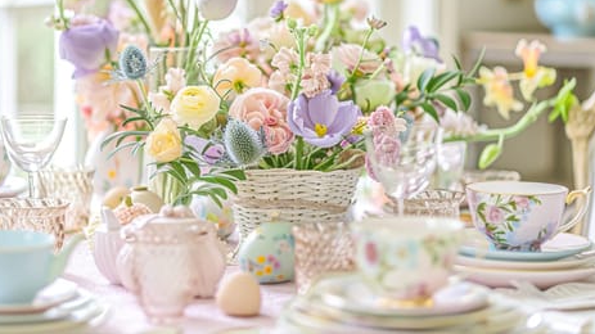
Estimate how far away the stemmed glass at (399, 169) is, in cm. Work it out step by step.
Edge pixels: (398, 134), (398, 214)
Real size ≈ 8.7 cm
Apparent size = 214 − 134 = 80 px
Focal length ≈ 1270 px
Depth = focal length × real size / apparent size = 1270 × 8.7 / 80 = 138.1 cm
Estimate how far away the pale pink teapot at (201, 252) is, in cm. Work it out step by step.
Edge pixels: (116, 261), (226, 260)
Real size ≈ 11.7 cm
Apparent size = √((226 − 116)² + (261 − 260)²) = 110 px
Depth = focal length × real size / apparent size = 1270 × 11.7 / 110 = 135.1 cm
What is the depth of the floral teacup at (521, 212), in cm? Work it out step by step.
Edge pixels: (468, 206), (588, 206)
Real size ≈ 13.8 cm
Apparent size = 588 − 468 = 120 px
Depth = focal length × real size / apparent size = 1270 × 13.8 / 120 = 146.1 cm
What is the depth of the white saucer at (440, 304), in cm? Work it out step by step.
Edge pixels: (313, 292), (490, 298)
Real size ≈ 16.2 cm
Apparent size = √((490 − 313)² + (298 − 292)²) = 177 px
Depth = focal length × real size / apparent size = 1270 × 16.2 / 177 = 116.2 cm
